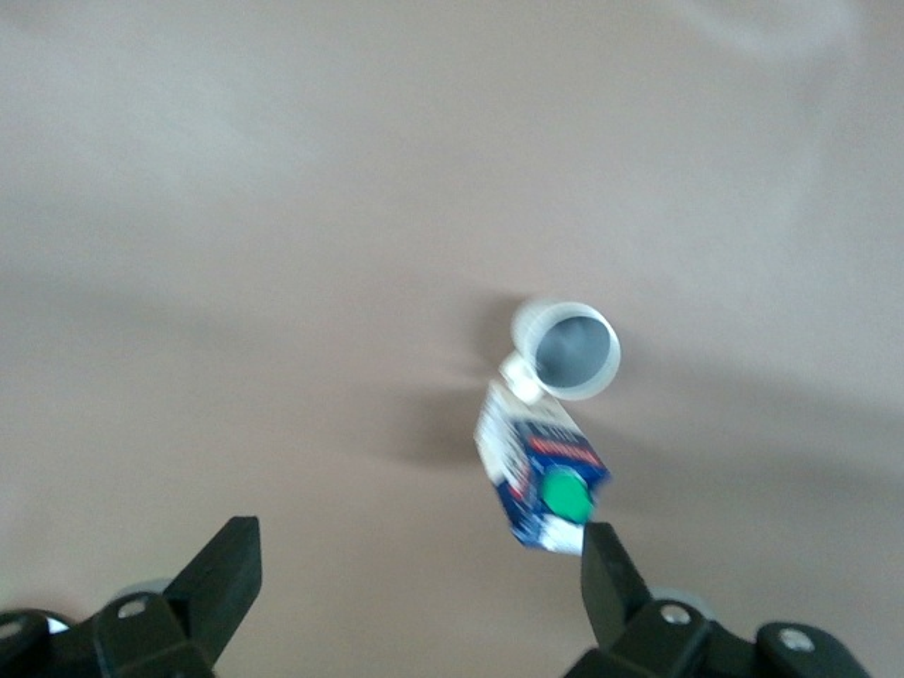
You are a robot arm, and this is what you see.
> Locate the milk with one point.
(544, 480)
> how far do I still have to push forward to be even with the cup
Approximately 427 mm.
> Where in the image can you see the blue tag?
This photo doesn't show any blue tag.
